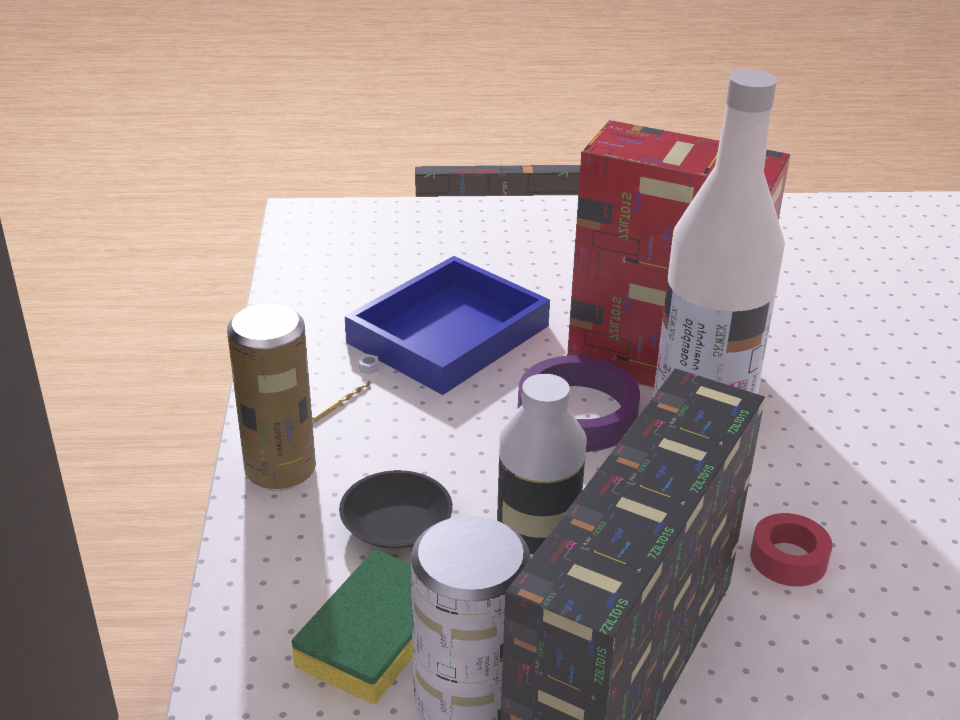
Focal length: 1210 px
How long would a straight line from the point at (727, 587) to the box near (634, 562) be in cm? 22.7 centimetres
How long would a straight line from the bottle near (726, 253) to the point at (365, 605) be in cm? 32.8 centimetres
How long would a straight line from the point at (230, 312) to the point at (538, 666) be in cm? 211.5 centimetres
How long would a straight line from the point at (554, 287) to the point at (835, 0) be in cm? 372.6 centimetres
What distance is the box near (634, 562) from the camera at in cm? 60.7 centimetres
